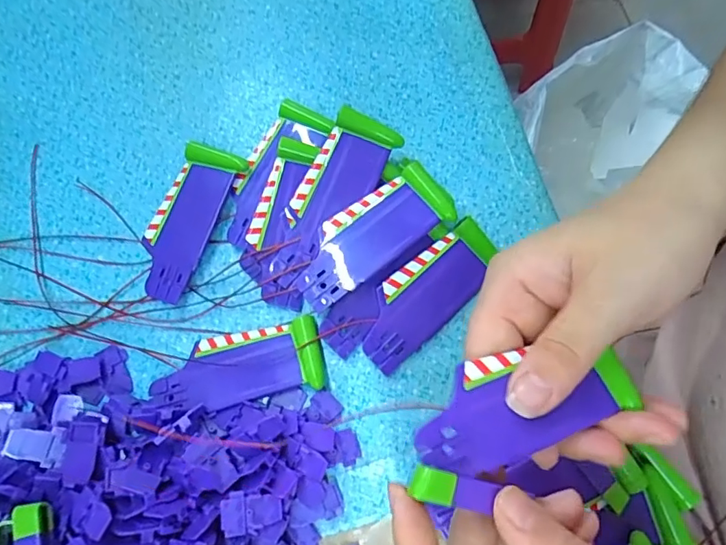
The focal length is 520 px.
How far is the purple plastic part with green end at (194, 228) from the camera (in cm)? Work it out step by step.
Opposite edges: (219, 149), (149, 297)
True size ≈ 9.1 cm
Size in pixels = √((219 − 149)² + (297 − 149)²) = 164 px
Depth = focal length × true size / size in pixels = 520 × 9.1 / 164 = 28.9 cm
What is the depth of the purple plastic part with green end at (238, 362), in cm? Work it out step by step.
Opposite edges: (148, 390), (324, 356)
True size ≈ 9.2 cm
Size in pixels = √((324 − 148)² + (390 − 356)²) = 179 px
Depth = focal length × true size / size in pixels = 520 × 9.2 / 179 = 26.7 cm
